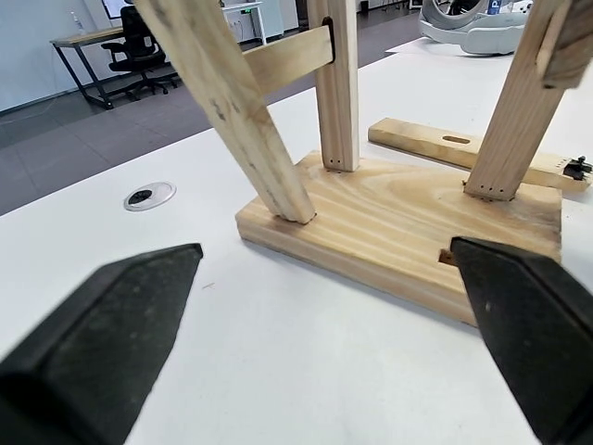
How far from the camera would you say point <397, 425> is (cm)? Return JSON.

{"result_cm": 15.5}

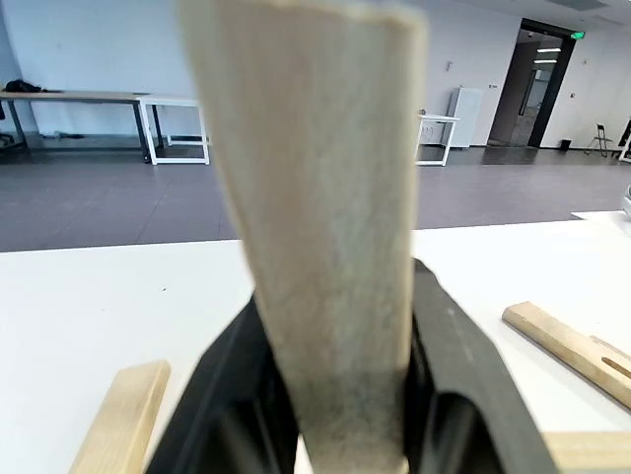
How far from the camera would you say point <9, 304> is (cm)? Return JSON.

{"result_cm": 30.5}

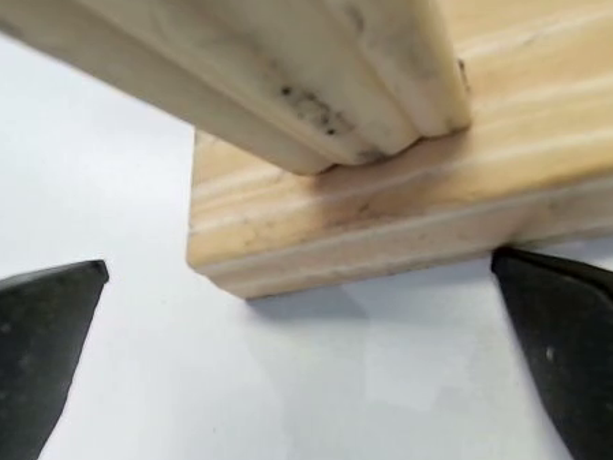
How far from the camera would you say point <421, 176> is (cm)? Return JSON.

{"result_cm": 9.1}

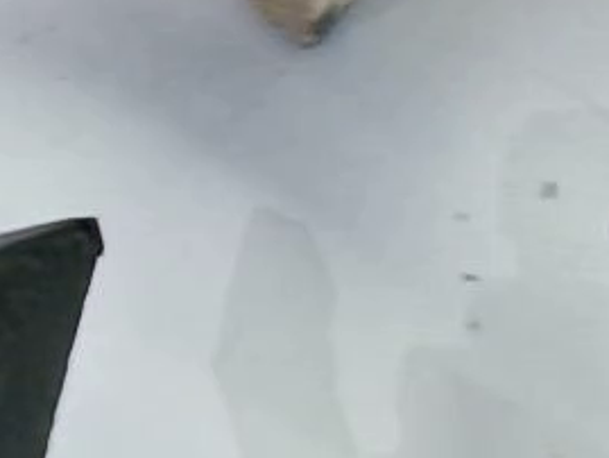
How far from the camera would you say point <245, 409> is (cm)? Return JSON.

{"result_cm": 13.8}

